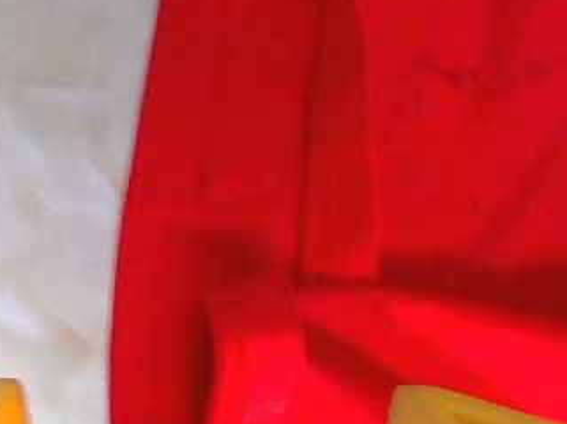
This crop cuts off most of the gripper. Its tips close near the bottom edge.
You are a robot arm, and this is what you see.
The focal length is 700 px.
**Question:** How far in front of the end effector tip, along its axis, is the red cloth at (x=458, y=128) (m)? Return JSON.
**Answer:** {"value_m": 0.124}

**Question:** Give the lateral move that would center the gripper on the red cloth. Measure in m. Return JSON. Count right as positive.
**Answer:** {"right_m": 0.075}

